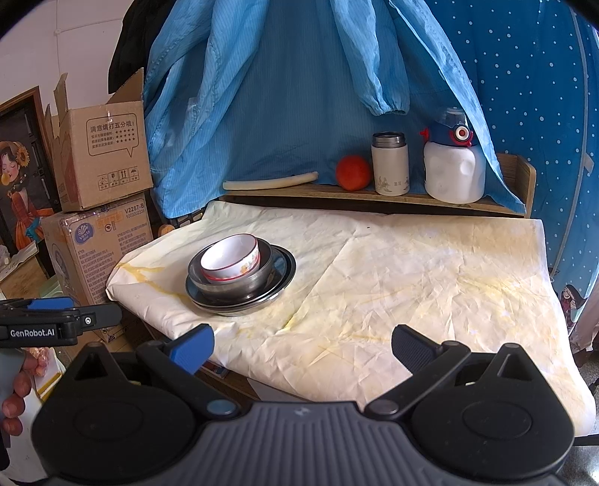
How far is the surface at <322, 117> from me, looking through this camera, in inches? The surface at <322, 117> is at a depth of 20.0 in.
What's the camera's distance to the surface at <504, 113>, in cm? In camera coordinates, the surface at <504, 113> has a depth of 36.0 cm.
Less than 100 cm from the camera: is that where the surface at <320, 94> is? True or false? True.
